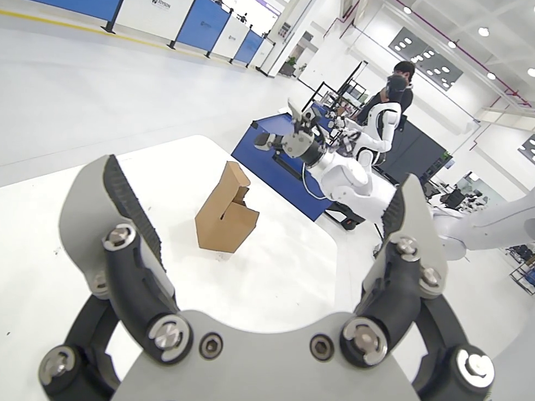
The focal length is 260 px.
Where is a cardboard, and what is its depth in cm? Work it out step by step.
Position in the image: (224, 221)
Opposite edges: (207, 198), (255, 225)
Apparent size = sqrt((255 - 207)^2 + (225 - 198)^2) = 55 px
Actual size ≈ 10.8 cm
Depth = focal length * actual size / apparent size = 260 * 10.8 / 55 = 51.1 cm
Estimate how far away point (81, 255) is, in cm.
8.2
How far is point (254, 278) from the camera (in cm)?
52.8
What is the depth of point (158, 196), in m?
0.55
